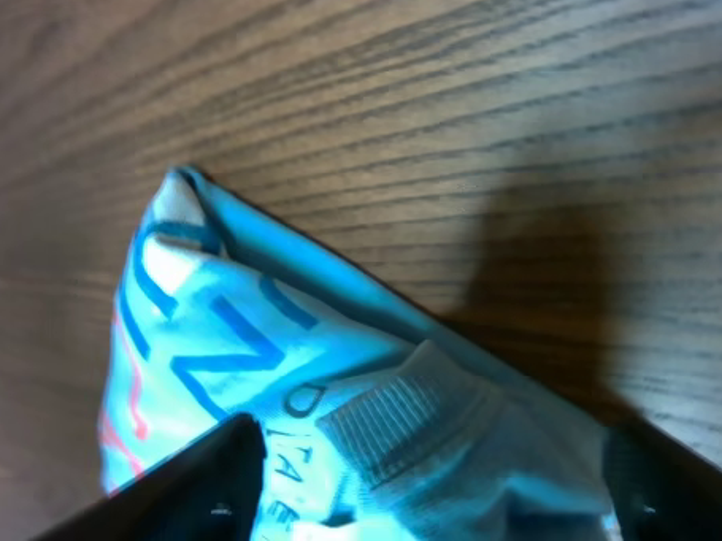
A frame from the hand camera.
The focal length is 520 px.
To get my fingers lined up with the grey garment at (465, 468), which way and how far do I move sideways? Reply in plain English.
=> My estimate is 0.008 m right.
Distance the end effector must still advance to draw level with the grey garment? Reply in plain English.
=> 0.026 m from the fingertips.
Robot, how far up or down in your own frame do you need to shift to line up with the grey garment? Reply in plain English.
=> That's 0.035 m down, gripper frame.
